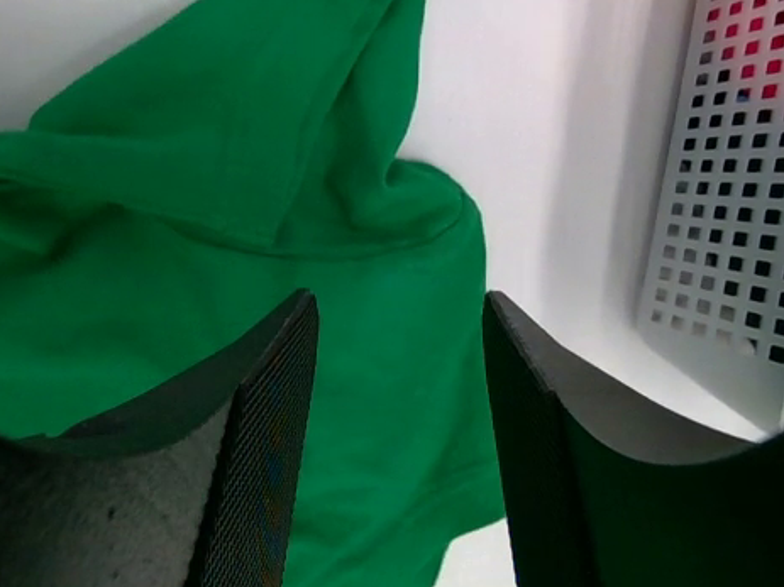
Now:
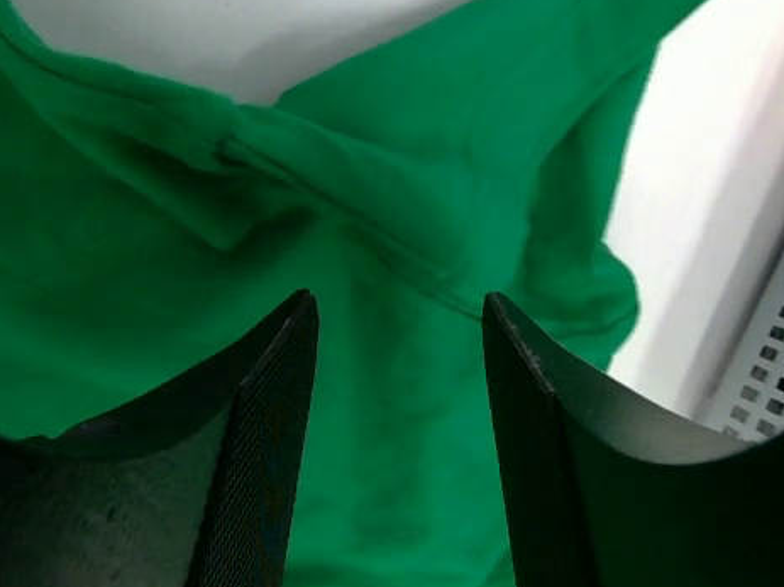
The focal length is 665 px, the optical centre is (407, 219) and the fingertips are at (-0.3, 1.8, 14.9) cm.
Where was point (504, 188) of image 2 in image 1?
[287, 144]
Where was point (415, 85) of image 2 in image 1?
[156, 80]
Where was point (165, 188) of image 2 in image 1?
out of view
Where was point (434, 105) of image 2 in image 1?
[183, 92]
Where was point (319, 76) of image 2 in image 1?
[56, 96]
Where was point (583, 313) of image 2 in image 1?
[406, 232]
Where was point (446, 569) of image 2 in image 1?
[353, 483]
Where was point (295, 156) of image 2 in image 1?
[24, 162]
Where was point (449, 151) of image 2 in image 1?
[217, 127]
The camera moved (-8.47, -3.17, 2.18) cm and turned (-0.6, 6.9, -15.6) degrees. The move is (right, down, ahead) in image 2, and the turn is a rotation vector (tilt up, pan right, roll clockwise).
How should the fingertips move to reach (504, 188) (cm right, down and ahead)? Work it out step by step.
In image 1: (287, 144)
Lens distortion: small
Corrected for the turn = (287, 144) rotated by (0.6, -6.9, 15.6) degrees = (229, 93)
Disparity in x = 229 - 504 = -275 px
Pixels from centre = 229 - 407 = -178 px
Depth = (focal length * move right - pixels from centre * move ahead) / disparity = (665 * (-8.47) - (-178) * 2.18) / (-275) = (-5632.55 - (-388.04)) / (-275) = -5244.51 / (-275) = 19.1 cm
Right of the camera = (x - centre x) * depth / focal length = (504 - 407) * 19.1 / 665 = 2.8 cm
Down from the camera = (y - centre y) * depth / focal length = (188 - 219) * 19.1 / 665 = -0.9 cm
From the fingertips = (right, down, depth) - fingertips = (2.8, -0.9, 19.1) - (-0.3, 1.8, 14.9) = (3.1, -2.7, 4.2) cm
Is that point where the fingertips would close? no
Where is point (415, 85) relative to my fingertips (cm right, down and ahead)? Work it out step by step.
In image 1: (156, 80)
Lens distortion: small
Corrected for the turn = (156, 80) rotated by (0.6, -6.9, 15.6) degrees = (111, -12)
Disparity in x = 111 - 415 = -304 px
Pixels from centre = 111 - 407 = -296 px
Depth = (focal length * move right - pixels from centre * move ahead) / disparity = (665 * (-8.47) - (-296) * 2.18) / (-304) = (-5632.55 - (-645.28)) / (-304) = -4987.27 / (-304) = 16.4 cm
Right of the camera = (x - centre x) * depth / focal length = (415 - 407) * 16.4 / 665 = 0.2 cm
Down from the camera = (y - centre y) * depth / focal length = (85 - 219) * 16.4 / 665 = -3.3 cm
From the fingertips = (right, down, depth) - fingertips = (0.2, -3.3, 16.4) - (-0.3, 1.8, 14.9) = (0.5, -5.1, 1.5) cm
Is that point where the fingertips would close? no
